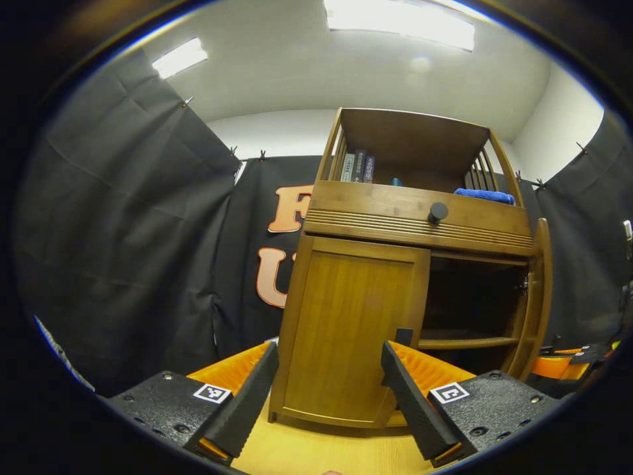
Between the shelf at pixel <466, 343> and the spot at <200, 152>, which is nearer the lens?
The shelf at pixel <466, 343>.
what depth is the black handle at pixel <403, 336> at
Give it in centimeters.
30.7 cm.
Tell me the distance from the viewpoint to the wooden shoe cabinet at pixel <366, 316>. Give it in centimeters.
36.6 cm.
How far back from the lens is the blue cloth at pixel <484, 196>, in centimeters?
39.1 cm.
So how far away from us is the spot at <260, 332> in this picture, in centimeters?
92.5 cm.
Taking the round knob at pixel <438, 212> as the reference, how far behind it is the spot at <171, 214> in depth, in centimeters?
44.0 cm.
